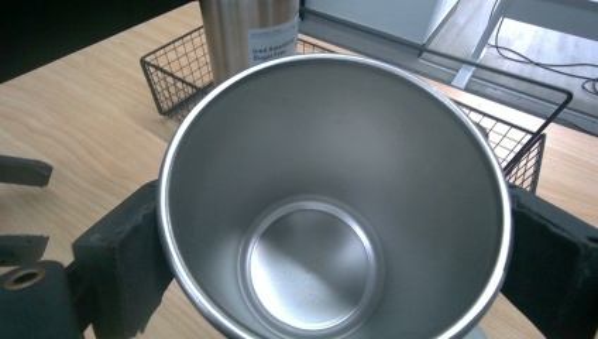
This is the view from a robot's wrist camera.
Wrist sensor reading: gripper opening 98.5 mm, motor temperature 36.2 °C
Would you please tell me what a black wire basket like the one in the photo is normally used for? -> It is normally used for holding and organising small items.
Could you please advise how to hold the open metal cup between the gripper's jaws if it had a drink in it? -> Keep it upright and steady
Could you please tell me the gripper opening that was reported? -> 98.5 mm
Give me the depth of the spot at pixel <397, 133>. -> approx. 95 millimetres
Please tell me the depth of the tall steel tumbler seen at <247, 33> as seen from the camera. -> approx. 250 millimetres
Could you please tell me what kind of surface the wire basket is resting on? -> A light wood-look tabletop
